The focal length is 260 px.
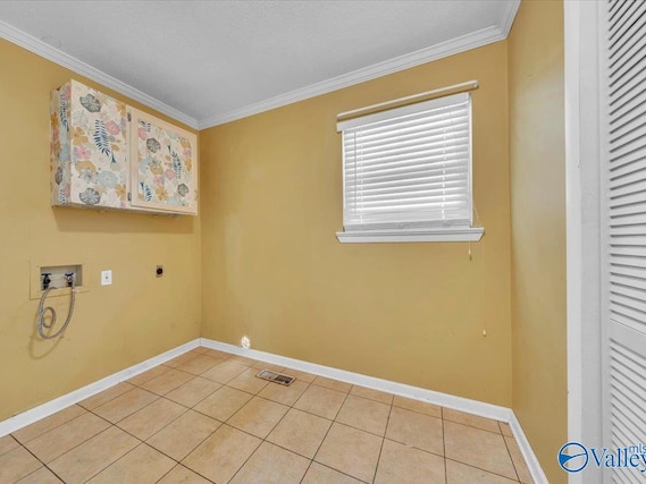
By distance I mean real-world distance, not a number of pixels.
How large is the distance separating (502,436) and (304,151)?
8.08 ft

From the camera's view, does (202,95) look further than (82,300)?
Yes

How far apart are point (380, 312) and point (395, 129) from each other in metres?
1.42

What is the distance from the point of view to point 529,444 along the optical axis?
140cm

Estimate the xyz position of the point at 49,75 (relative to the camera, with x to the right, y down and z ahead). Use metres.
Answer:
(-1.97, -1.19, 1.74)

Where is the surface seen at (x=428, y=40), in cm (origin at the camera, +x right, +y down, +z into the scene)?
(71, -139, 179)

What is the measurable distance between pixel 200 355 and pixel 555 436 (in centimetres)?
277

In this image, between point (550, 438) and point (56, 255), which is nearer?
point (550, 438)

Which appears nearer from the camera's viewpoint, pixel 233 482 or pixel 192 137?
pixel 233 482

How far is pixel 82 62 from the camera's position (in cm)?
188

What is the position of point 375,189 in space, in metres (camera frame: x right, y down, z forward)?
(0.40, -0.41, 2.04)

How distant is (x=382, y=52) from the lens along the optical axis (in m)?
1.90

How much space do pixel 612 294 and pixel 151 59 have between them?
291 cm

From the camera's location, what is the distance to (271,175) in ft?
8.12

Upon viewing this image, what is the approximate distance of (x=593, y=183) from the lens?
2.99 feet

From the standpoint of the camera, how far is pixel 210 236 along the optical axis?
2848 millimetres

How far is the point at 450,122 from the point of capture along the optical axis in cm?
182

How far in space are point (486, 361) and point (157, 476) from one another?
2044 mm

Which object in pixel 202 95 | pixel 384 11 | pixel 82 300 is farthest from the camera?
pixel 202 95

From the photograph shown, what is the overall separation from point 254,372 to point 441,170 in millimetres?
2280

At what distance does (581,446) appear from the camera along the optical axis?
929 mm

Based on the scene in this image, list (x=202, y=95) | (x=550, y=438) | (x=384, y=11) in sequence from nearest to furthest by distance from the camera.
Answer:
(x=550, y=438) → (x=384, y=11) → (x=202, y=95)

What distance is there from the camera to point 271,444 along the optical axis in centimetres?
150
